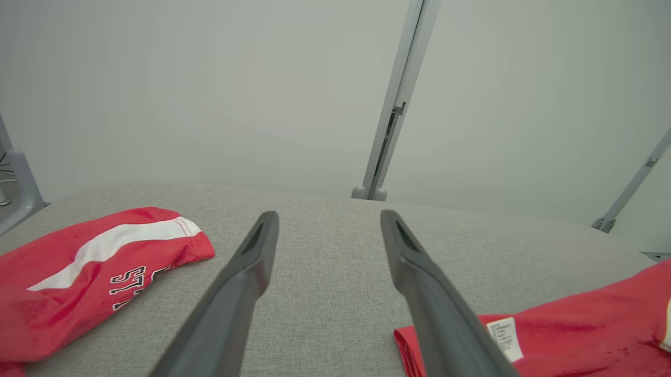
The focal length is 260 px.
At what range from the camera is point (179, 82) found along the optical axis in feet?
1.962

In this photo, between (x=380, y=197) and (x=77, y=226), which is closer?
(x=77, y=226)

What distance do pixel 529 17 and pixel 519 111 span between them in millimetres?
235

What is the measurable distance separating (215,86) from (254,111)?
0.338 feet

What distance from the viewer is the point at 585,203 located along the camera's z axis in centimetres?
92.0

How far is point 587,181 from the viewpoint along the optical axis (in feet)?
2.845

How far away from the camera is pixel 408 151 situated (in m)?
0.752

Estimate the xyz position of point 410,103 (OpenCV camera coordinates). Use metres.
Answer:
(0.203, -0.255, 0.683)

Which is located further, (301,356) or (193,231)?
(193,231)

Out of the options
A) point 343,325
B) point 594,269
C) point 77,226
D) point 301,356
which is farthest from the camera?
point 594,269

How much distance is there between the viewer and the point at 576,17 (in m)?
0.605

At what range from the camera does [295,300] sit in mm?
236

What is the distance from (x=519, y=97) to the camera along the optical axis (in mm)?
699

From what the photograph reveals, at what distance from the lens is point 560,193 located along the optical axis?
0.884 m

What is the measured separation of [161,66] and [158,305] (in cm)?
59.4

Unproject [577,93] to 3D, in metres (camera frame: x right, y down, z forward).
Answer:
(0.702, -0.302, 0.706)

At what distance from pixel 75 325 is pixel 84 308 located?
14 millimetres

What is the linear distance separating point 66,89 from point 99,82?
0.084 meters

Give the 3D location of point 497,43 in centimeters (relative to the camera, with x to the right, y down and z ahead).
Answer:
(40.7, -38.8, 62.5)

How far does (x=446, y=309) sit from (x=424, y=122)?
0.728 meters

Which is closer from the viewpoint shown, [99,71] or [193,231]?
[193,231]

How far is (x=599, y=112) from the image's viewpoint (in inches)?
29.15

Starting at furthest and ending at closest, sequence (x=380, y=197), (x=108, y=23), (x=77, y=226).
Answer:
(x=380, y=197), (x=108, y=23), (x=77, y=226)
